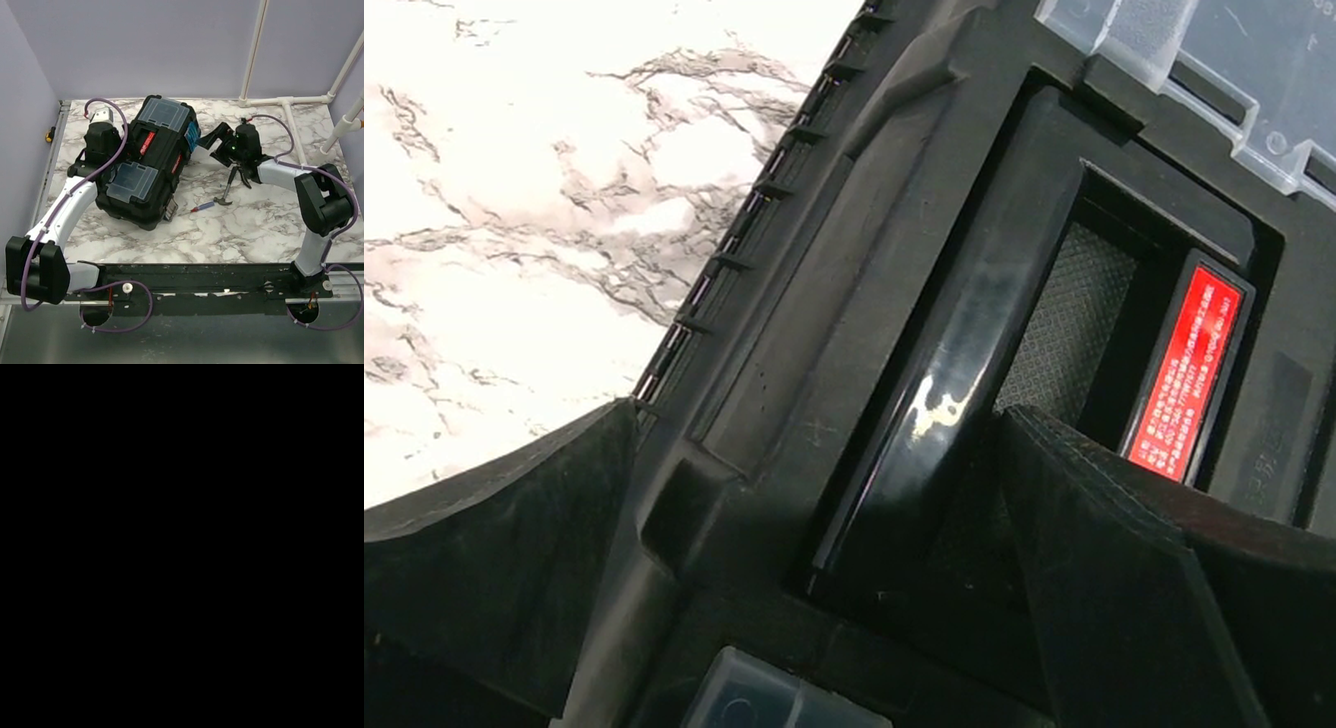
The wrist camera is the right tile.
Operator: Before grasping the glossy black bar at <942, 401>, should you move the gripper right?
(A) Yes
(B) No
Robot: A
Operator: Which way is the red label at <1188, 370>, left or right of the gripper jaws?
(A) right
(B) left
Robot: A
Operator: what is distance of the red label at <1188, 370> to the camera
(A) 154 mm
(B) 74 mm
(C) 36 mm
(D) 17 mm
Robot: A
